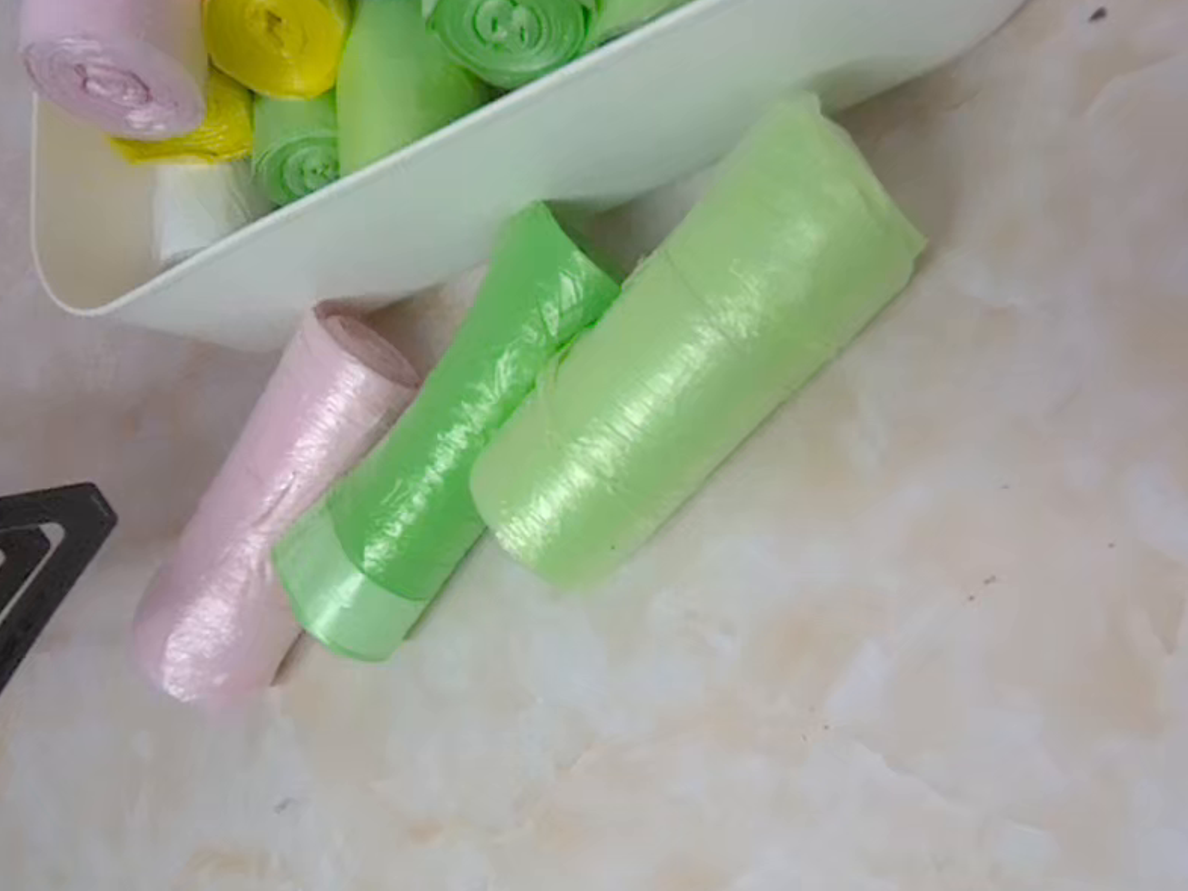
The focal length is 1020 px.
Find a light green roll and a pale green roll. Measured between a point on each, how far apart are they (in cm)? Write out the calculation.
Light green roll: pixel (789, 256), depth ≈ 25.4 cm
Pale green roll: pixel (295, 124), depth ≈ 35.4 cm
Difference in the image plane ≈ 17.5 cm
Depth difference = 35.4 - 25.4 = 10.0 cm
Total distance = sqrt(difference in the image plane^2 + depth difference^2) = sqrt(17.5^2 + 10.0^2) = 20.2 cm
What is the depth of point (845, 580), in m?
0.28
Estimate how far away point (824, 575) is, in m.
0.29
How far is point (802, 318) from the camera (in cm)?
26.4
